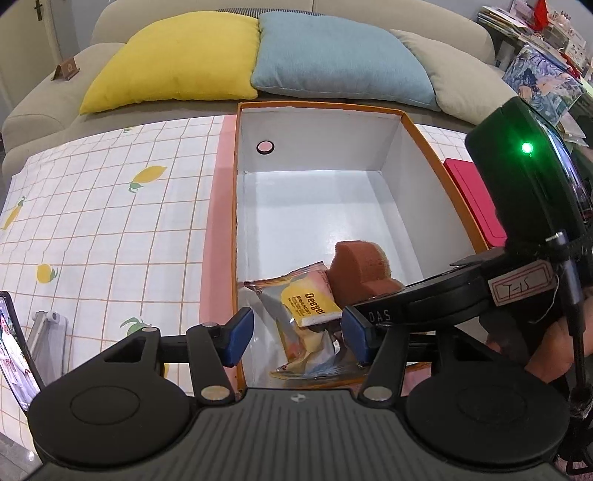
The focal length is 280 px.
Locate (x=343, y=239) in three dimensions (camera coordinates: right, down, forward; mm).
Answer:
(55, -9, 332)

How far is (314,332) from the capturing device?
0.211 meters

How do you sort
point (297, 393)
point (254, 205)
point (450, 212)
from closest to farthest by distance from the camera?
point (297, 393) → point (450, 212) → point (254, 205)

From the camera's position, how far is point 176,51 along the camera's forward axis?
44.0cm

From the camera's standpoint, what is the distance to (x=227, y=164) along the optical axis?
1.280 ft

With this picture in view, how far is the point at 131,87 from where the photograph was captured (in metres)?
0.430

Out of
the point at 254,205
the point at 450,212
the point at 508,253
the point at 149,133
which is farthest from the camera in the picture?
the point at 149,133

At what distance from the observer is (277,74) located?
457 mm

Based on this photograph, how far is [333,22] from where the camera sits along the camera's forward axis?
0.552 metres

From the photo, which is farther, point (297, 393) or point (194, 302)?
point (194, 302)

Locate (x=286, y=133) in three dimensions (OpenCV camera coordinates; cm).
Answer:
(-1.4, -14.4, 33.0)

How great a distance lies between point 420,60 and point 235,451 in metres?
0.810

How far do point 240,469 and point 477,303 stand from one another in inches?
3.93

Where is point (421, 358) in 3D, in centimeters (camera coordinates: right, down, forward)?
(4.5, 4.1, 8.8)

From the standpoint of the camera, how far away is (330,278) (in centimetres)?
25.1

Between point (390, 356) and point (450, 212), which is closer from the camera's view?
point (390, 356)

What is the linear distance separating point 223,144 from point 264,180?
0.116 meters

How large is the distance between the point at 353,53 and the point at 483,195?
0.444 meters

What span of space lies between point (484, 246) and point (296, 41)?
55.4 cm

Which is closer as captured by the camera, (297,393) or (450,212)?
(297,393)

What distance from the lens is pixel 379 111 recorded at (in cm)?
31.1

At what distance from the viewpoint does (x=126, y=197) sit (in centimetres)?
34.4

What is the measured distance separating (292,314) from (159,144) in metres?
0.378
